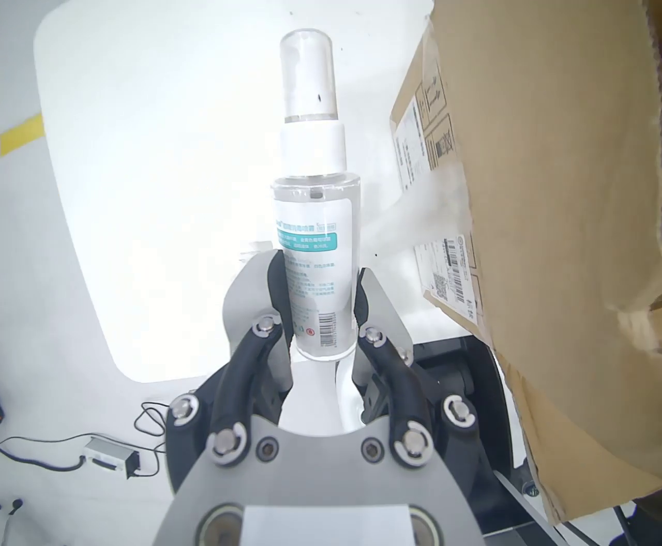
(1) Edge to edge, how wide is the spray bottle? (Unit: mm) Reply in plain English.
Solution: 35 millimetres or so.
(2) Give me the longest visible dimension of the spray bottle. (Unit: mm) Reply in plain English.
Solution: It measures roughly 142 millimetres.
(3) Checking: how far is the spray bottle from my camera right now? (Unit: mm) Reply in plain English.
Solution: Around 96 millimetres.
